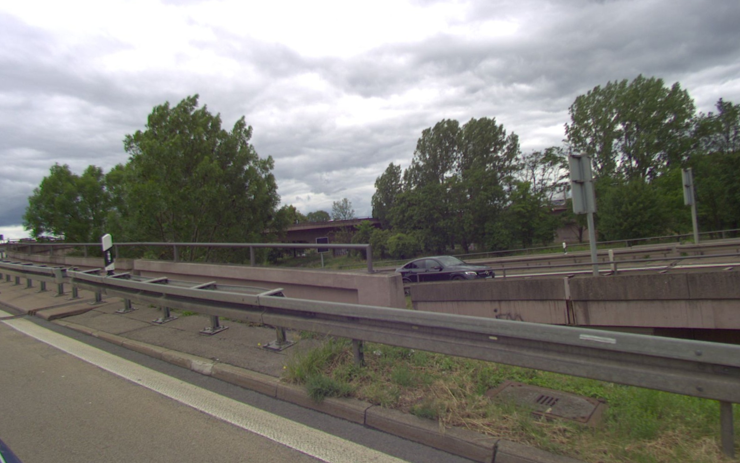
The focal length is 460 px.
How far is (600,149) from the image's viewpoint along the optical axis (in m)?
67.7

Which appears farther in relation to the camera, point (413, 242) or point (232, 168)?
point (413, 242)

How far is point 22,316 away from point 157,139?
24.2ft

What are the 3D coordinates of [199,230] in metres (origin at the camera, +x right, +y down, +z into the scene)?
(-5.17, -0.03, 13.97)

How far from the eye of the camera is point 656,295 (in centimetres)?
1074

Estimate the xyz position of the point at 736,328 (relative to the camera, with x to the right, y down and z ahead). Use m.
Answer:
(7.59, 1.94, 9.81)

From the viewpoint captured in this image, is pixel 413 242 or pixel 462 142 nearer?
pixel 413 242

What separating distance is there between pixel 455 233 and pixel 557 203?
2024 cm

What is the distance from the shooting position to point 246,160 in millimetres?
15168

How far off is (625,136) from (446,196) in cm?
2442

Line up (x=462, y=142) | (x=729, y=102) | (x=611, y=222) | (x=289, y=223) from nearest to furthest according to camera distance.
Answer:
(x=289, y=223), (x=611, y=222), (x=729, y=102), (x=462, y=142)

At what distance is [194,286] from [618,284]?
9585 millimetres

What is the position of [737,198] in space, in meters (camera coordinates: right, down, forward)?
(38.12, -3.32, 48.74)

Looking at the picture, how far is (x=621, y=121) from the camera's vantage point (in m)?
60.3

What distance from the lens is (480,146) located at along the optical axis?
75.4 m

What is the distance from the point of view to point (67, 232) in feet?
86.6

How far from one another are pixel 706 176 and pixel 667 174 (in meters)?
5.23

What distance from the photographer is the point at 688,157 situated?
5547 cm

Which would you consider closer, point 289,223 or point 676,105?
point 289,223

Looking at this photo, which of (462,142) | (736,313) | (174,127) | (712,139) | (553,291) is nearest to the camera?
(736,313)

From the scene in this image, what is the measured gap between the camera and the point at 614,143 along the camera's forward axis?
60970 millimetres

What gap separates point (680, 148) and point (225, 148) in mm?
59359

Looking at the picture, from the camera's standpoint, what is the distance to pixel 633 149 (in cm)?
5893
